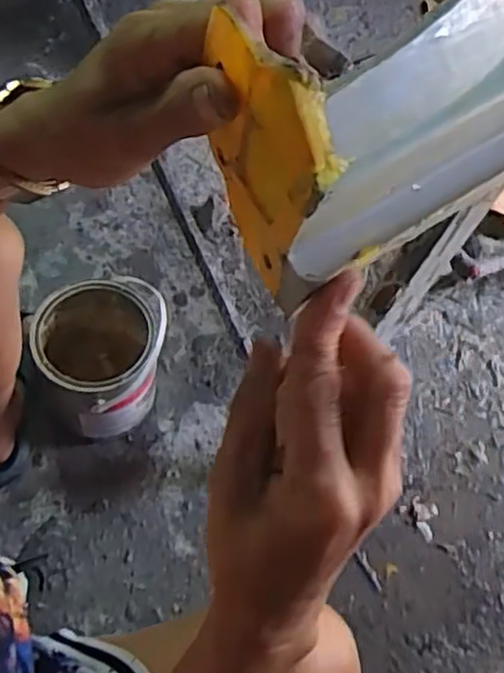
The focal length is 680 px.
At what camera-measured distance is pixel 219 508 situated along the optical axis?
281mm

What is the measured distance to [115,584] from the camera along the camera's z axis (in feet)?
3.12

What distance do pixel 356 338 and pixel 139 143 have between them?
0.356 ft

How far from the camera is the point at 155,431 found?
41.42 inches

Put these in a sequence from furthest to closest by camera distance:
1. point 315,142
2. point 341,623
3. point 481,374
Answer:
point 481,374 → point 341,623 → point 315,142

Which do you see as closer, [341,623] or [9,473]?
[341,623]

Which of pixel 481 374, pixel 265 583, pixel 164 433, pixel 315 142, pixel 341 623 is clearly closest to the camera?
pixel 315 142

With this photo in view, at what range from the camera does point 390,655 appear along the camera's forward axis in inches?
37.49

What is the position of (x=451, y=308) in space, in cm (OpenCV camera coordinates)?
(34.8, -5.0, 120.4)

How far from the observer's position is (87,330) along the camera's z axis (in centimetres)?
106.1

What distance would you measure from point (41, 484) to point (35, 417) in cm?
9.6

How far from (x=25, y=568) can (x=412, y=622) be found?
1.854ft

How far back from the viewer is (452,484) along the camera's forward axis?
42.10 inches

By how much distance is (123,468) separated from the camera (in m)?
1.02

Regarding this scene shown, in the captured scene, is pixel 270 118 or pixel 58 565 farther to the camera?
pixel 58 565

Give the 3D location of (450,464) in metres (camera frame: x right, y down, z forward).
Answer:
(0.305, 0.195, 1.082)

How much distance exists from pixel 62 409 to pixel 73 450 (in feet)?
0.21

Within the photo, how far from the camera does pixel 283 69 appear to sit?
195 millimetres

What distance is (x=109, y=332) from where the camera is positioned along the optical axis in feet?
3.51

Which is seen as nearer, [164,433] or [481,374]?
[164,433]

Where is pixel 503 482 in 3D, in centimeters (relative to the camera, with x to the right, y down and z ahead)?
(38.4, 22.2, 107.9)

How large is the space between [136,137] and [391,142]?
0.296ft

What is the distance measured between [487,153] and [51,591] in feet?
2.79
